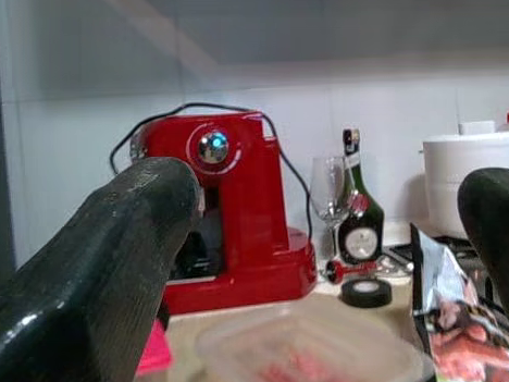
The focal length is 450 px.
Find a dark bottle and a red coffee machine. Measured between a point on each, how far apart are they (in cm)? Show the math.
Dark bottle: at (359, 234), depth ≈ 76.6 cm
Red coffee machine: at (243, 258), depth ≈ 64.0 cm
Difference in the image plane ≈ 18.7 cm
Depth difference = 76.6 - 64.0 = 12.6 cm
Total distance = √(difference in the image plane² + depth difference²) = √(18.7² + 12.6²) = 22.5 cm
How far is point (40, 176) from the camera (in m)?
0.784
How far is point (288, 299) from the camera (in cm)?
64.2
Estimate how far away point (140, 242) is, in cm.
7.1
